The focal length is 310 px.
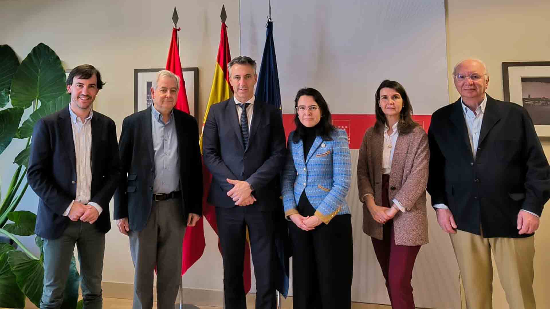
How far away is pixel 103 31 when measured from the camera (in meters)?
3.16

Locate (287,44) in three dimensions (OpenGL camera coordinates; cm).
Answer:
(11, 102, -286)

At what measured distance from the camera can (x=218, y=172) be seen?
188cm

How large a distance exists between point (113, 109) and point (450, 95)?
3.16 meters

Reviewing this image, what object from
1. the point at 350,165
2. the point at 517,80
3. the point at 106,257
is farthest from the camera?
the point at 106,257

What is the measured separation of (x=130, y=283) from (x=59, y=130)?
183 cm

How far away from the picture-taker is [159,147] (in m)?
1.98

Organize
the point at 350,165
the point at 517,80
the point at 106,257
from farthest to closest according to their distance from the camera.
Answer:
the point at 106,257 > the point at 517,80 > the point at 350,165

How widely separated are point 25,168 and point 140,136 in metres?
2.14

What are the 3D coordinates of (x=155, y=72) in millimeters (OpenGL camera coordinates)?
(-1181, 809, -3049)

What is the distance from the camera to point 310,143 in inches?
74.3

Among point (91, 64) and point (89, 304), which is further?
point (91, 64)

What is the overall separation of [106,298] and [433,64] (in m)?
3.72

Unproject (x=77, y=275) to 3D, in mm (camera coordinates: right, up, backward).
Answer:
(-1549, -950, -2430)

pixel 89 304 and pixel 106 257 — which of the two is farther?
pixel 106 257

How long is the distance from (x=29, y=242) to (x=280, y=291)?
281 cm

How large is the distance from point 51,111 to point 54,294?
152cm

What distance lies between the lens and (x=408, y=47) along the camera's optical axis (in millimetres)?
2670

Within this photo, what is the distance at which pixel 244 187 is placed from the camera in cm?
178

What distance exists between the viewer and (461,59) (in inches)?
103

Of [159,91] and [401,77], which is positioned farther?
[401,77]

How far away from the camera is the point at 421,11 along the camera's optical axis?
2.66m

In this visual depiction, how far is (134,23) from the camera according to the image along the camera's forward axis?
3102 mm
